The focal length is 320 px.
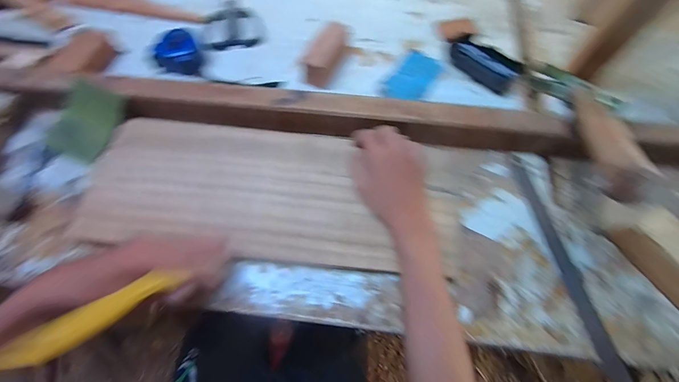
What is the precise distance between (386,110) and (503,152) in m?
0.167

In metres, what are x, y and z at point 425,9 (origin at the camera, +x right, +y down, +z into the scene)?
(0.149, -0.313, 0.559)

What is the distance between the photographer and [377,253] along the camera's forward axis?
0.354m

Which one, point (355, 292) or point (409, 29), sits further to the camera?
point (409, 29)

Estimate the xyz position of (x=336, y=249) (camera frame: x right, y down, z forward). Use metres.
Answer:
(-0.004, 0.065, 0.362)

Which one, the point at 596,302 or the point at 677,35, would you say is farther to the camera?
the point at 677,35

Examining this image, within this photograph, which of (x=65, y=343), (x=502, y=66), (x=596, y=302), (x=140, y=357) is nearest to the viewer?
(x=65, y=343)

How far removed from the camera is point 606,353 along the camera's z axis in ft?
1.042

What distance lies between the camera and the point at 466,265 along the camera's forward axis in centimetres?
34.5

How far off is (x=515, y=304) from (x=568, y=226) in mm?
119

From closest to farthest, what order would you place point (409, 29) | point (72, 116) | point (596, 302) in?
point (596, 302)
point (72, 116)
point (409, 29)

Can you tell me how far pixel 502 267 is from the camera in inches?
14.14

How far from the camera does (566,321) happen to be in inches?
12.99

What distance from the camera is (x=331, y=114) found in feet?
1.305

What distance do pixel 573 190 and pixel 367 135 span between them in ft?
0.860

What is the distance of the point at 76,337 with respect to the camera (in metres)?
0.222

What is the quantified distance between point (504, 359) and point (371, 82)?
95.5 centimetres

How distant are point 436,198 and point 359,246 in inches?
4.15

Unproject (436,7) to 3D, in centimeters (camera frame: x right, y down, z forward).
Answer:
(16.9, -31.9, 56.2)

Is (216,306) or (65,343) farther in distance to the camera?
(216,306)

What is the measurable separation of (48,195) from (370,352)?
50.1 cm

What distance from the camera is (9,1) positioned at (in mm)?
532

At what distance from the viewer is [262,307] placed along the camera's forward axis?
34.3cm
